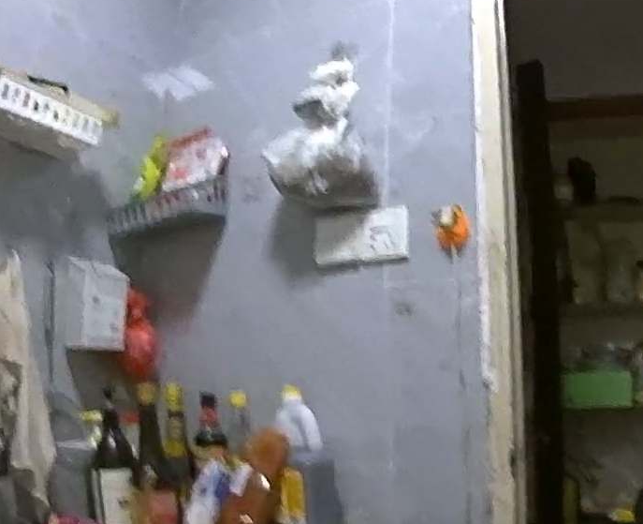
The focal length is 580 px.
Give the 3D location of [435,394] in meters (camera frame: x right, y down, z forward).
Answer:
(0.180, 0.209, 0.886)

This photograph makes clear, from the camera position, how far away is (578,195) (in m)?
2.049

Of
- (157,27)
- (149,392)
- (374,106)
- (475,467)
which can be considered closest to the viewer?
(475,467)

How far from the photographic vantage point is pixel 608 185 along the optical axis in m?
2.040

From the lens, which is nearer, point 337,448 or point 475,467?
point 475,467

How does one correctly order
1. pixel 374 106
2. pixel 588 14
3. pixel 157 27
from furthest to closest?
pixel 588 14, pixel 157 27, pixel 374 106

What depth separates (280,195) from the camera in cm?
110.1

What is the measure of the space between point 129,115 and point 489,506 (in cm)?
110.5

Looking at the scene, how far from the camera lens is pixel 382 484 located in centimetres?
89.8

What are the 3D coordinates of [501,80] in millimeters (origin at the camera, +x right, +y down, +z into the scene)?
(297, -334, 963)

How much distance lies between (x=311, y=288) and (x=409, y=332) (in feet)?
0.665

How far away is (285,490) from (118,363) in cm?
48.3

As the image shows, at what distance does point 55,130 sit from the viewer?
3.073 ft

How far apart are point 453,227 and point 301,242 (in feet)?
0.950

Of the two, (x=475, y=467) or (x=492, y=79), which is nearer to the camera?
(x=475, y=467)

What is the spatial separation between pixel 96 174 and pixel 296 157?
18.51 inches

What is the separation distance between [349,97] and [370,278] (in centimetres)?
32.0

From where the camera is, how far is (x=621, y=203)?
6.416 ft

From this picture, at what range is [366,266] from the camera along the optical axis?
38.74 inches

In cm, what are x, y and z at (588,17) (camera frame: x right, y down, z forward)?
(87.3, -93.0, 179.6)

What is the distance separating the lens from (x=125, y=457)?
3.123 feet

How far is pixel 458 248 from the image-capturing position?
91.4 cm

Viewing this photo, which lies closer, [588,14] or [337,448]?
[337,448]
